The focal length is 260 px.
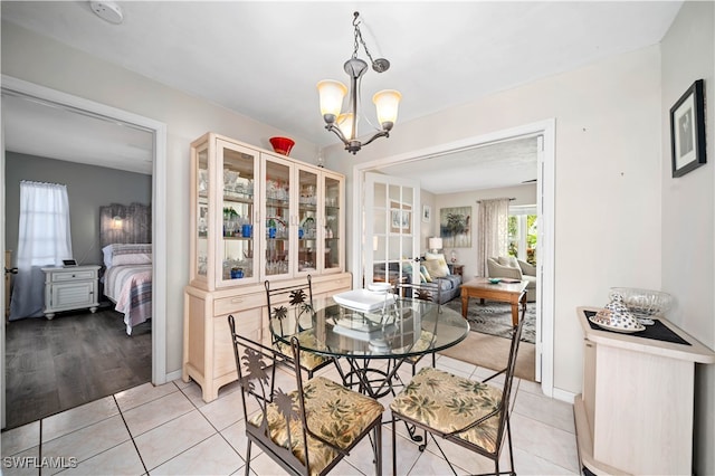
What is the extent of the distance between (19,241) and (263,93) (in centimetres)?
428

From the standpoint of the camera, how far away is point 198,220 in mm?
2262

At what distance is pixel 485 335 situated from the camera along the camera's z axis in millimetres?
3387

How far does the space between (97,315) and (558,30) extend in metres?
6.13

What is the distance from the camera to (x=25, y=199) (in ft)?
12.0

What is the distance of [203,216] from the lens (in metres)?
2.25

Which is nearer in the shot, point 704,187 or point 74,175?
point 704,187

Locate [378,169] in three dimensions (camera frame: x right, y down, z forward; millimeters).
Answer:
(254, -843, 3240)

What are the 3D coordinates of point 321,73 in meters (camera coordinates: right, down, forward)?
(-0.28, -1.27, 2.03)

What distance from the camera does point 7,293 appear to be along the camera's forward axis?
3492 millimetres

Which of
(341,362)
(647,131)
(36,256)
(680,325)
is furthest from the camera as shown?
(36,256)

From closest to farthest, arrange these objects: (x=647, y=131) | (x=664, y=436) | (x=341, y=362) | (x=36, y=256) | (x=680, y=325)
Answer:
(x=664, y=436), (x=680, y=325), (x=647, y=131), (x=341, y=362), (x=36, y=256)

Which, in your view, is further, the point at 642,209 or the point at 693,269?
the point at 642,209

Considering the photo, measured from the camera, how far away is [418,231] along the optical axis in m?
3.85

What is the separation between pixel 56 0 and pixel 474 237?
7066mm

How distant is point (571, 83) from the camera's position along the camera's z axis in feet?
6.49

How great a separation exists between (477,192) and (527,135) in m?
4.78

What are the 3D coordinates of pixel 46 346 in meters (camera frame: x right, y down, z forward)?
(-3.31, 1.16, 2.81)

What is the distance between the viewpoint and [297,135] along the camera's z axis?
129 inches

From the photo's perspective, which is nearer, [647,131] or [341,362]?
[647,131]

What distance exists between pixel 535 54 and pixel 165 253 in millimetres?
3180

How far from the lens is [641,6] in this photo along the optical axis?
1.44 m

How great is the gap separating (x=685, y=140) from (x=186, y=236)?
3390 millimetres
